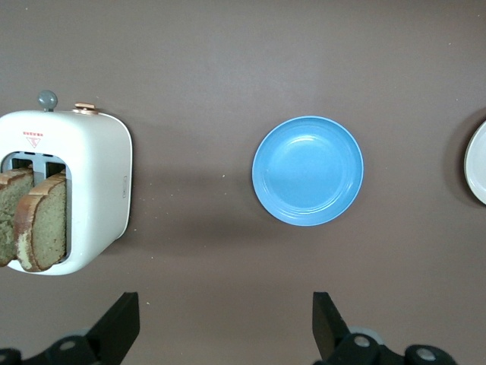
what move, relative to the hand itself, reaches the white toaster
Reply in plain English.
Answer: 19.3 centimetres left, 3.4 centimetres up and 24.5 centimetres forward, relative to the hand.
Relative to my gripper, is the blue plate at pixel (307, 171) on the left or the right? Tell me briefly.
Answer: Easy: right.
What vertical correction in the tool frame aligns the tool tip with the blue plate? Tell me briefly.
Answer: That's 5.5 centimetres up, gripper frame.
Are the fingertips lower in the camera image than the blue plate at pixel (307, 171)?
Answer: Yes.
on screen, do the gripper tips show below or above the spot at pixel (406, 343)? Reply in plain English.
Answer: The gripper tips appear above the spot at pixel (406, 343) in the image.
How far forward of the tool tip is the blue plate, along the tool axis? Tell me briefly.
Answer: Something like 38.2 centimetres.
